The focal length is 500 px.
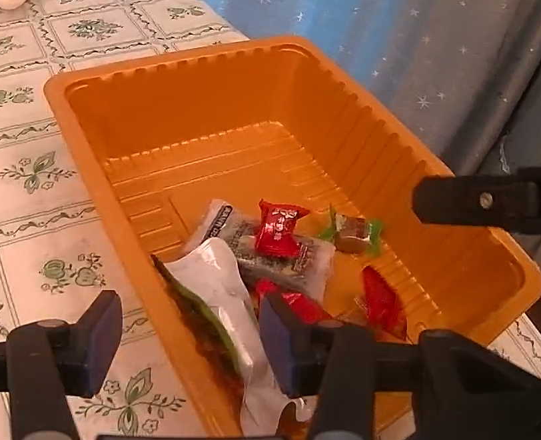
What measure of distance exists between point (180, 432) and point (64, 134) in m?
0.175

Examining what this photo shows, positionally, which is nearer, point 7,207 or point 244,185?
point 7,207

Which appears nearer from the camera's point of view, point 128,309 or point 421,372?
point 421,372

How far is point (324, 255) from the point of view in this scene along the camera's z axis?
0.995ft

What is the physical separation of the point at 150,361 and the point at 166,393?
0.020m

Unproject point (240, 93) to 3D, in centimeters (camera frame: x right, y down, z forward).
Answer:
(-2.2, -9.8, 37.6)

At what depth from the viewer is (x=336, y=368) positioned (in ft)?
0.289

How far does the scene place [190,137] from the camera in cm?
37.1

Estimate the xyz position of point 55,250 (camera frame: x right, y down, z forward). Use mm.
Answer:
(-130, 20, 284)

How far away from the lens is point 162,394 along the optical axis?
246mm

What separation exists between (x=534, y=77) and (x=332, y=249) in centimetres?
107.3

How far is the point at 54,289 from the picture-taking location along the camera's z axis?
0.875 feet

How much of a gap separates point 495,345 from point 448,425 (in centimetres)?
28.6

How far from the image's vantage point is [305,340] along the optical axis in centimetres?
10.9

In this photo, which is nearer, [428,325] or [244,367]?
[244,367]

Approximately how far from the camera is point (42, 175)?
0.317m

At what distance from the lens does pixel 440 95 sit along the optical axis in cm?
112.2
